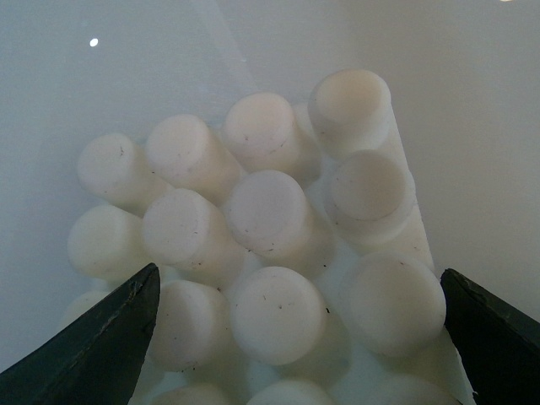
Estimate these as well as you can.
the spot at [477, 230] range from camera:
10.8 cm
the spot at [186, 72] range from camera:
16.7 cm
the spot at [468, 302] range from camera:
8.5 cm
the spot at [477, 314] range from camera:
8.2 cm
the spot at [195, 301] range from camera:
9.9 cm
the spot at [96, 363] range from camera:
6.9 cm
